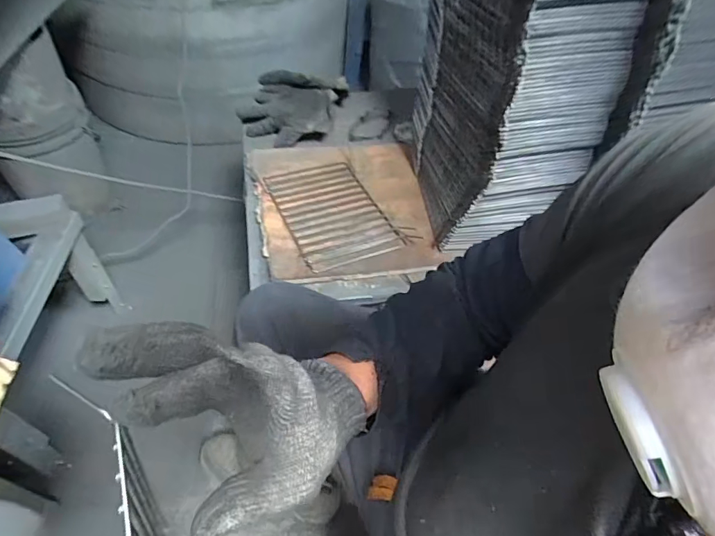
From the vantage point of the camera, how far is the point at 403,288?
2.497ft

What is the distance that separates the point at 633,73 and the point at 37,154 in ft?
4.657

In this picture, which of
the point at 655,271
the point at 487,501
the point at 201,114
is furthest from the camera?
the point at 201,114

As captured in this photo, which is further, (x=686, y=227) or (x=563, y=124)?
(x=563, y=124)

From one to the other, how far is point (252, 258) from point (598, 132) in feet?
1.970

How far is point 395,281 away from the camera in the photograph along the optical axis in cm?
76.4

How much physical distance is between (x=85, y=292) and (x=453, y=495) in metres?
1.075

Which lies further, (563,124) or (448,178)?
(448,178)

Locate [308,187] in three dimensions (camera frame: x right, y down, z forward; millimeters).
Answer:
(-101, -163, 874)

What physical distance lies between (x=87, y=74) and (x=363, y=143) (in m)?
1.236

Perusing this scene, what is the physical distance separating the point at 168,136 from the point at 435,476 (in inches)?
65.50

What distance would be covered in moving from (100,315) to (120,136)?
0.912 meters

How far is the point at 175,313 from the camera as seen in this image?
1.307 m

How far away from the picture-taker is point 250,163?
895 mm

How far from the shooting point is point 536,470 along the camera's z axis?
0.277 m

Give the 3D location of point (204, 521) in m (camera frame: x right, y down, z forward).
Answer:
(-0.082, 0.135, 0.227)

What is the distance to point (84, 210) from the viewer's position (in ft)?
4.541

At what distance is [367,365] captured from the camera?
1.163ft

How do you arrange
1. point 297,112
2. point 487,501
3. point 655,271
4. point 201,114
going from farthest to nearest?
1. point 201,114
2. point 297,112
3. point 487,501
4. point 655,271

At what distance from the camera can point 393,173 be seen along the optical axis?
0.954 metres

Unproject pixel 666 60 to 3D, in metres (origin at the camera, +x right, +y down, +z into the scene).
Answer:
(0.431, -0.290, 0.629)

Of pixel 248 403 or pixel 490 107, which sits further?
pixel 490 107

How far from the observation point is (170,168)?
5.990ft
